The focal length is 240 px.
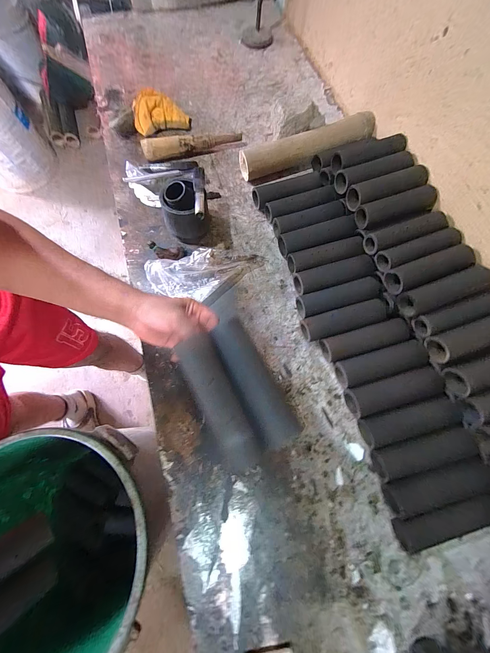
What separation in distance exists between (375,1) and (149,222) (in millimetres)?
791

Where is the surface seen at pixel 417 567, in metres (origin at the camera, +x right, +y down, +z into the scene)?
(0.297, 0.416, 0.417)

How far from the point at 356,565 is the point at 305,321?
1.468 ft

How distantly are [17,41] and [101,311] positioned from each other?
1.906 m

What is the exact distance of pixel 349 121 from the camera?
67.8cm

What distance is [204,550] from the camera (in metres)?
0.431

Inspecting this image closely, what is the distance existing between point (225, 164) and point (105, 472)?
1.025 m

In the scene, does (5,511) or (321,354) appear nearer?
(321,354)

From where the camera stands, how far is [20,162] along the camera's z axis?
3.785 ft

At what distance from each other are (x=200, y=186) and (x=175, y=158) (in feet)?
0.774

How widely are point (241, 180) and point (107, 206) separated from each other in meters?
0.929

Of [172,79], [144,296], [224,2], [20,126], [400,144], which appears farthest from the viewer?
[20,126]

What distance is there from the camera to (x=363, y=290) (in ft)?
1.798

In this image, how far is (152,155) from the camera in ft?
2.185

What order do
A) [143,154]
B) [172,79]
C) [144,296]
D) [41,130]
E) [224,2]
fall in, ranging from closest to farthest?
[144,296] → [143,154] → [172,79] → [224,2] → [41,130]

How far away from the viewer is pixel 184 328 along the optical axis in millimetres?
327

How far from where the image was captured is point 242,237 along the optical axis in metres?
0.631

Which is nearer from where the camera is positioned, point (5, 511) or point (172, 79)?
point (5, 511)

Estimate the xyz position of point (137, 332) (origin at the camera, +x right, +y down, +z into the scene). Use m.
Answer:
(-0.153, 0.009, 0.346)

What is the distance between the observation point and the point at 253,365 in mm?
343

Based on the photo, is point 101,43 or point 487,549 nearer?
point 487,549

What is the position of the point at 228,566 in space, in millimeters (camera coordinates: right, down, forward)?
(-29, 420, 423)

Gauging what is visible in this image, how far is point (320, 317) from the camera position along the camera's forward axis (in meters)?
0.526
